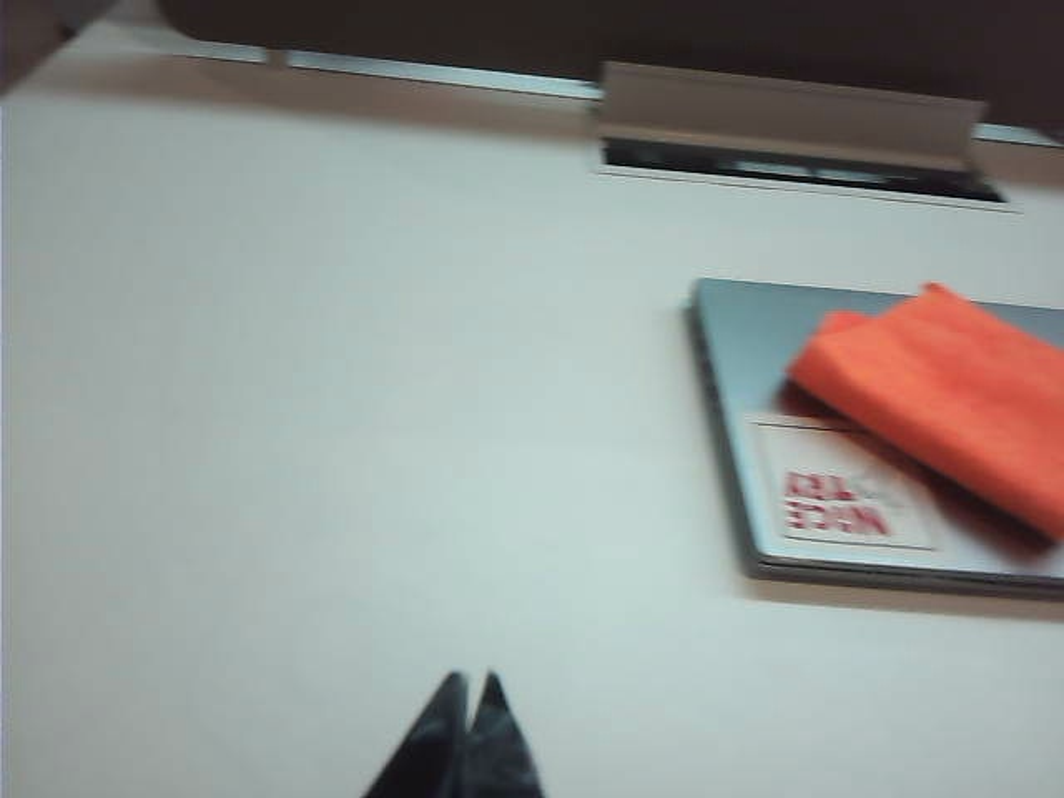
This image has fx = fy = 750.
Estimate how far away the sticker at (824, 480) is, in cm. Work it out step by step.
Actual span ≈ 8.2 cm
Edges: (768, 477), (924, 487)
Span in the image = √((924 − 768)² + (487 − 477)²) = 156 px
Depth = focal length × actual span ÷ span in the image = 750 × 8.2 ÷ 156 = 39.4 cm
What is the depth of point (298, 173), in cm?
60.4
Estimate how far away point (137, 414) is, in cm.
40.4
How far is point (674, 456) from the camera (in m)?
0.421
